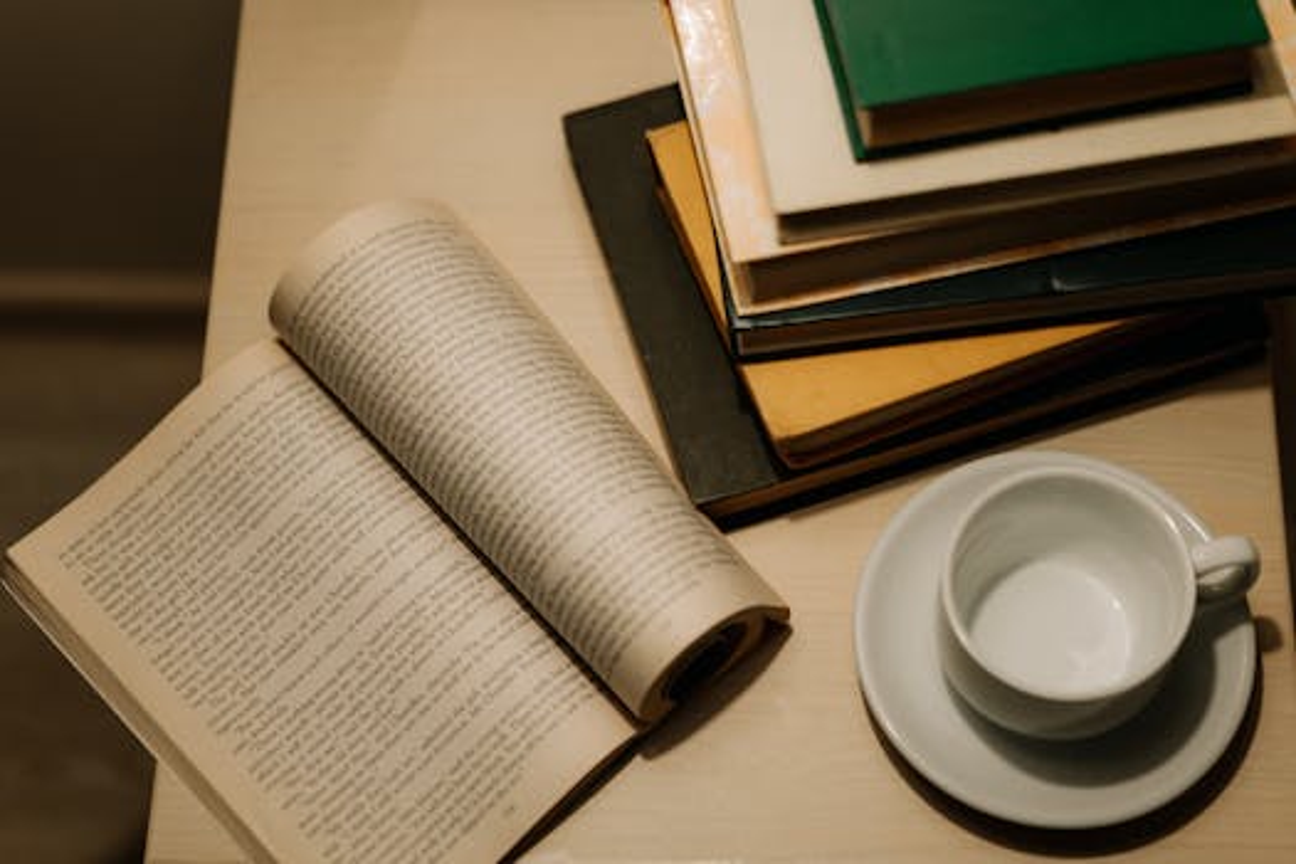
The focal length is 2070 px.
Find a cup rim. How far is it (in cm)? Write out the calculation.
Position in the image: (1038, 687)
Edges: (951, 534), (1178, 648)
Size in the image = √((1178 − 951)² + (648 − 534)²) = 254 px
True size ≈ 8.3 cm
Depth = focal length × true size ÷ size in the image = 2070 × 8.3 ÷ 254 = 67.6 cm
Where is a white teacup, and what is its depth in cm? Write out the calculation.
Position in the image: (1072, 598)
Edges: (941, 662), (1245, 539)
Size in the image = √((1245 − 941)² + (662 − 539)²) = 328 px
True size ≈ 11.6 cm
Depth = focal length × true size ÷ size in the image = 2070 × 11.6 ÷ 328 = 73.2 cm
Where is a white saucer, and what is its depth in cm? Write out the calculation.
Position in the image: (1018, 759)
Edges: (855, 601), (1210, 764)
Size in the image = √((1210 − 855)² + (764 − 601)²) = 391 px
True size ≈ 13.9 cm
Depth = focal length × true size ÷ size in the image = 2070 × 13.9 ÷ 391 = 73.6 cm
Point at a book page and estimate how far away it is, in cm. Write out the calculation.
Position in the image: (519, 450)
Edges: (327, 233), (717, 667)
Size in the image = √((717 − 327)² + (667 − 233)²) = 583 px
True size ≈ 21.5 cm
Depth = focal length × true size ÷ size in the image = 2070 × 21.5 ÷ 583 = 76.3 cm
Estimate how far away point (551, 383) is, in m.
0.77
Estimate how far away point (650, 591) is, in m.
0.73
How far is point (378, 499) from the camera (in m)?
0.79
